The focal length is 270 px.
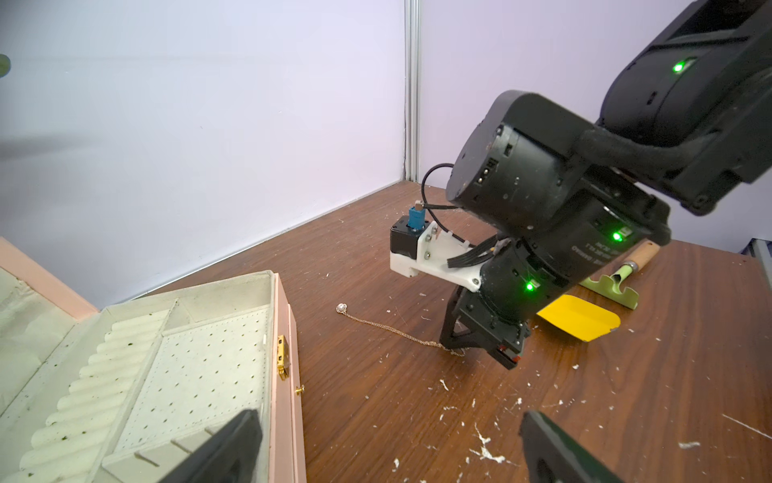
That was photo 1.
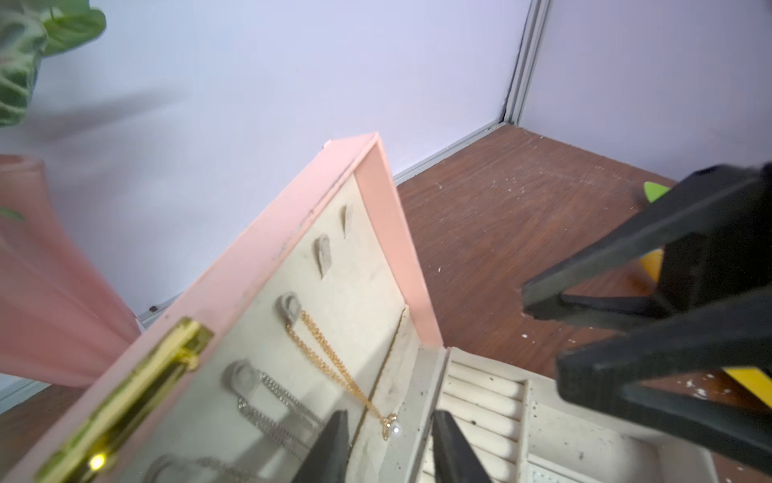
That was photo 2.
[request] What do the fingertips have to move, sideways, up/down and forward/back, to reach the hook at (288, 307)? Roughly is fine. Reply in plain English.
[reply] From the current fingertip position, the hook at (288, 307) is reached by moving 42 mm left, 18 mm up and 32 mm forward.
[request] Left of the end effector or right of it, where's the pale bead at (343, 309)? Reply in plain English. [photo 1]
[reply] The side of the gripper that the pale bead at (343, 309) is on is the left.
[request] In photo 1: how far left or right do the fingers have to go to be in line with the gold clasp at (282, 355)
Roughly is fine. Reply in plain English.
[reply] Lining my fingers up with the gold clasp at (282, 355) takes a sideways move of 86 mm left.
